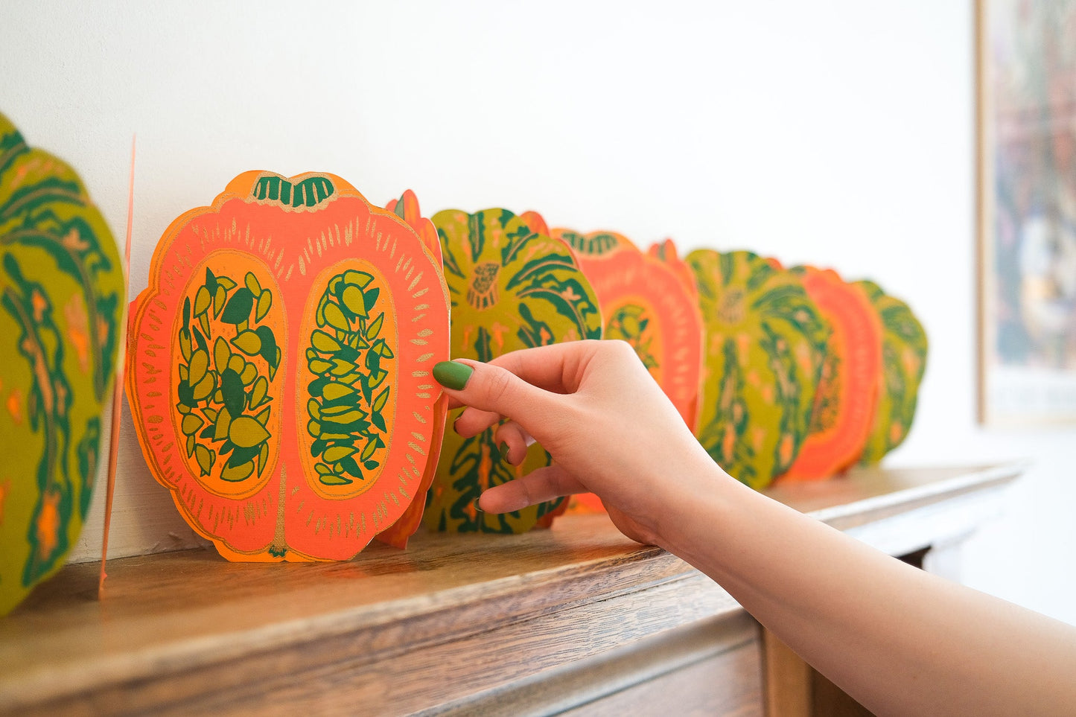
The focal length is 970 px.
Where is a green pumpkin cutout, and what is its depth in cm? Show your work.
Location: (492, 325)
Edge pixels: (473, 532), (517, 219)
Size in pixels = sqrt((517 - 473)^2 + (532 - 219)^2) = 316 px
Physical size: about 19.1 cm
Distance = focal length * physical size / size in pixels = 970 * 19.1 / 316 = 58.6 cm
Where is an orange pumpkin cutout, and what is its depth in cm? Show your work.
Location: (288, 368)
Edge pixels: (285, 559), (292, 178)
Size in pixels = sqrt((292 - 285)^2 + (559 - 178)^2) = 381 px
Physical size: about 19.4 cm
Distance = focal length * physical size / size in pixels = 970 * 19.4 / 381 = 49.4 cm
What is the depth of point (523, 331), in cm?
58.1
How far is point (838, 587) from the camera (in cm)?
46.3
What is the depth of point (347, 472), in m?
0.489
